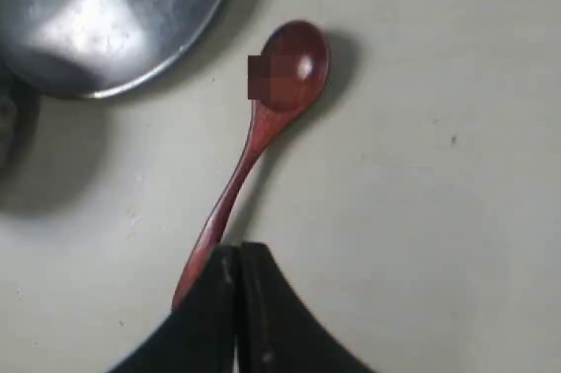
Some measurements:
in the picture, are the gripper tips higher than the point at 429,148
no
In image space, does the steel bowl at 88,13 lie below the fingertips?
no
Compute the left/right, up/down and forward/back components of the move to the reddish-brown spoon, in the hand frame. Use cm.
right by 2.5 centimeters, then up by 2.1 centimeters, then forward by 14.2 centimeters
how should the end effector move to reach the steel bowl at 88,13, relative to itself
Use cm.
left by 9.6 centimeters, then up by 4.4 centimeters, then forward by 22.4 centimeters
